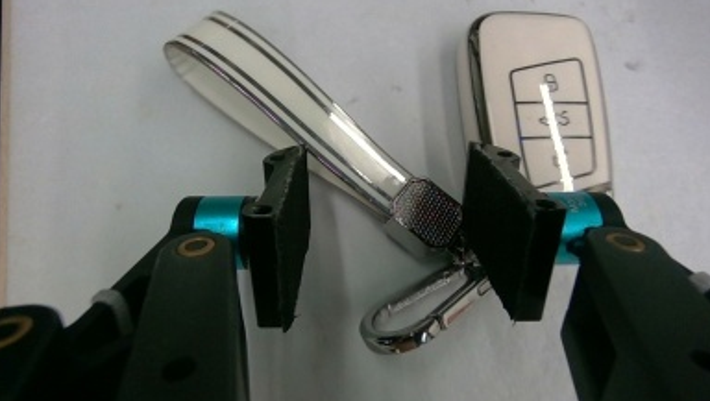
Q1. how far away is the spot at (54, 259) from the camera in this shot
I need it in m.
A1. Roughly 0.103 metres.

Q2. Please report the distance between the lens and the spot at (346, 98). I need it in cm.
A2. Roughly 12.2 centimetres.

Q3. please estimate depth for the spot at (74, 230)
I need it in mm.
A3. Roughly 105 millimetres.

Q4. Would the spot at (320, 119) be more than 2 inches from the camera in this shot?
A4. Yes.

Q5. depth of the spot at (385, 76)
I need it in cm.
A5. Roughly 12.5 centimetres.

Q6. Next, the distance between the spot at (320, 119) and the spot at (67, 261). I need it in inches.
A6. Roughly 3.0 inches.

